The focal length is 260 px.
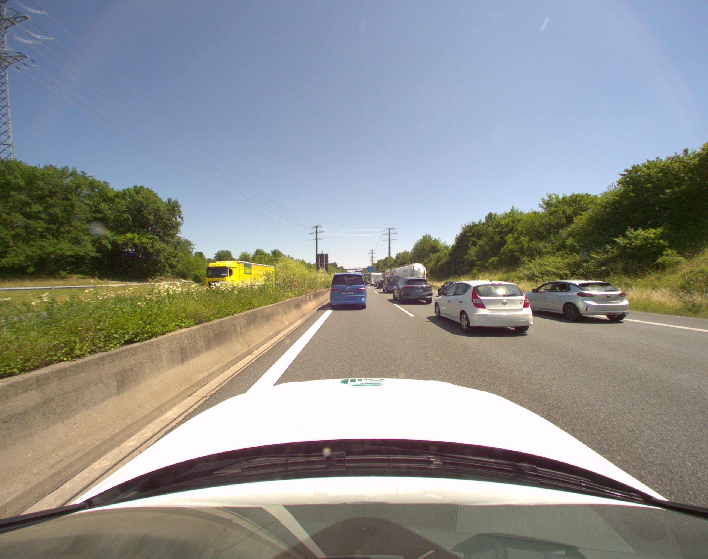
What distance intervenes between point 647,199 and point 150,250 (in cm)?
6757

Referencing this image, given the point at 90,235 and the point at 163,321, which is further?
the point at 90,235

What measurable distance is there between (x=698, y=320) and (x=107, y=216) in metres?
68.9

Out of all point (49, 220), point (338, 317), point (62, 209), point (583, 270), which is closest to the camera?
point (338, 317)

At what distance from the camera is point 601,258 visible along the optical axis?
20152 mm

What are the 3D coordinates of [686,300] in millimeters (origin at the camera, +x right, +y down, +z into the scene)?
(13597, 940, 11014)

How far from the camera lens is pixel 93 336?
8.86 ft

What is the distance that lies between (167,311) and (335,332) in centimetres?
444

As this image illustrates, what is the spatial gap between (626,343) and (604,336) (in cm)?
91

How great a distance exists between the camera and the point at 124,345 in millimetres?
2968

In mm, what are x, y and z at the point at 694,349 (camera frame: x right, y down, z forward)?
(6870, 1444, 5418)

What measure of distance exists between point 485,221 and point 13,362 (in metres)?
57.5

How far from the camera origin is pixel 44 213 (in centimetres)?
3836

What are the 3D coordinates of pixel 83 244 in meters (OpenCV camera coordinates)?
(-44.44, -5.26, 42.82)

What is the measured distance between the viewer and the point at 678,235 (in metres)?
17.4

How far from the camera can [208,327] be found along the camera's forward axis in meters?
4.48

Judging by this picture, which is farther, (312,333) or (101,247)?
(101,247)

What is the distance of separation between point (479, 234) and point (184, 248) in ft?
234

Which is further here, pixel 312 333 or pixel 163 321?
pixel 312 333

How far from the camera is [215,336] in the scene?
463 centimetres

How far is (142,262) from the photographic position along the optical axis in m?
51.4

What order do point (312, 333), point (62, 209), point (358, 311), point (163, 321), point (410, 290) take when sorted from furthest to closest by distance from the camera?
point (62, 209) → point (410, 290) → point (358, 311) → point (312, 333) → point (163, 321)

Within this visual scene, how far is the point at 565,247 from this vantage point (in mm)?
29241
